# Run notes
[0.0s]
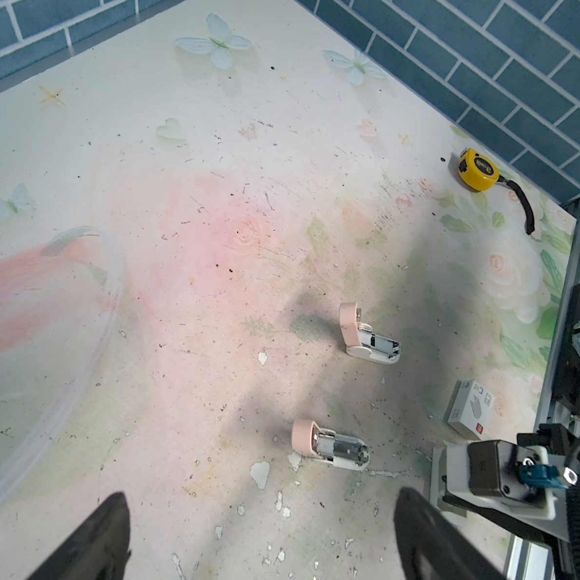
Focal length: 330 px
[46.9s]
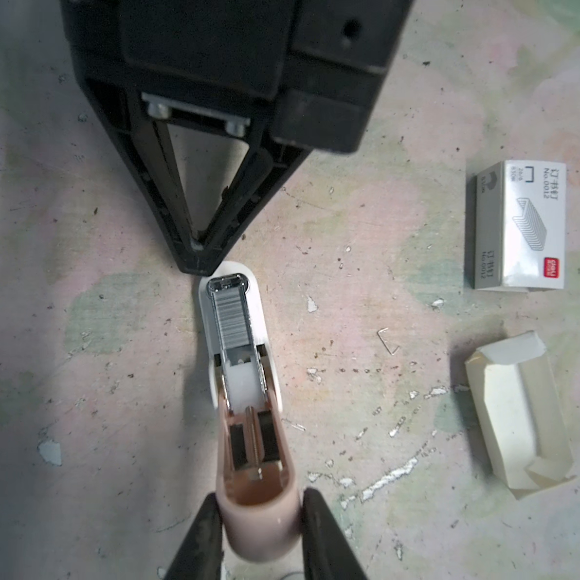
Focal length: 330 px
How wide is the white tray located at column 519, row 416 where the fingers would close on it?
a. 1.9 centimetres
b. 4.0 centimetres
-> b
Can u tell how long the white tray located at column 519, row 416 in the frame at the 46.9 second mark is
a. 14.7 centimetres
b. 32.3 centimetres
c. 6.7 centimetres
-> c
